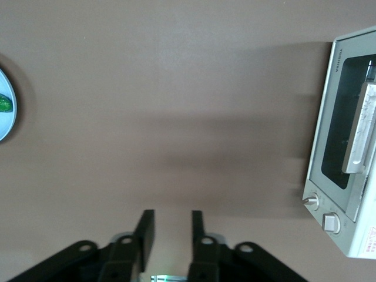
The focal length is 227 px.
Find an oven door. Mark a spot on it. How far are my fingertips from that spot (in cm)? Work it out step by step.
Where the fingertips would meet: pixel (176, 219), depth ≈ 15.5 cm
Oven door: pixel (336, 137), depth ≈ 42.8 cm
Forward = object depth - fingertip depth = 42.8 - 15.5 = 27.3 cm
Right of the fingertips ≈ 28.7 cm
Down from the fingertips ≈ -6.0 cm
Straight-line distance = √(forward² + right² + down²) = √(27.3² + 28.7² + (-6.0)²) = 40.1 cm
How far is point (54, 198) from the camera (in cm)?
58.9
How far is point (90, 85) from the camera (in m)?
0.51
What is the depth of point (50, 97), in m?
0.52
